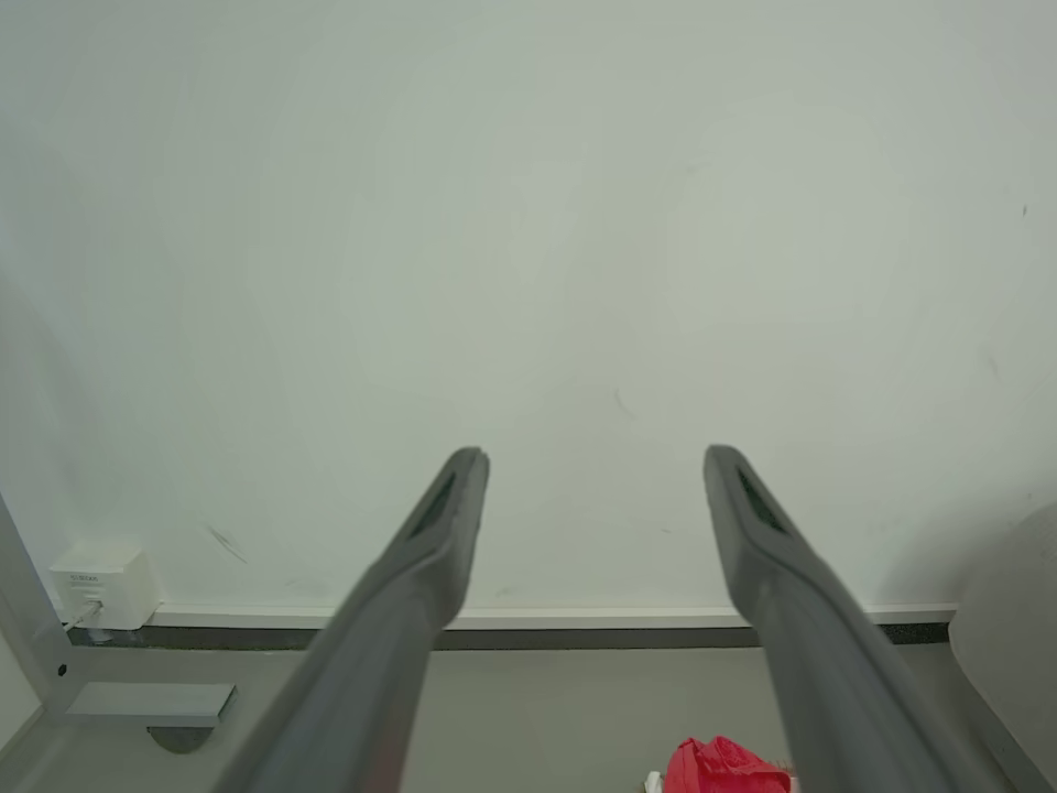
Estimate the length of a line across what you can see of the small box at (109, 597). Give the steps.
Real size ≈ 11.5 cm
Edges: (91, 540), (120, 629)
Size in pixels = √((120 − 91)² + (629 − 540)²) = 94 px
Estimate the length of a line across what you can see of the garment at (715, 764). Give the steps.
Real size ≈ 8.8 cm
Edges: (668, 764), (770, 764)
Size in pixels = 770 − 668 = 102 px
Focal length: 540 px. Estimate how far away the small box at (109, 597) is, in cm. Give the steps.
Distance from the camera = focal length × real size / size in pixels = 540 × 11.5 / 94 = 66.1 cm
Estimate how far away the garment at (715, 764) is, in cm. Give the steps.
Distance from the camera = focal length × real size / size in pixels = 540 × 8.8 / 102 = 46.6 cm
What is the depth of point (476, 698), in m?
0.675
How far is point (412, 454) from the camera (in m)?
0.615
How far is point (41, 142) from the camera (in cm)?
46.4
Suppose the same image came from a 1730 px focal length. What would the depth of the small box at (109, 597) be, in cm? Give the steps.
Distance from the camera = focal length × real size / size in pixels = 1730 × 11.5 / 94 = 211.6 cm
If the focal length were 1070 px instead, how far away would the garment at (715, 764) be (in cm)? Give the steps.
Distance from the camera = focal length × real size / size in pixels = 1070 × 8.8 / 102 = 92.3 cm
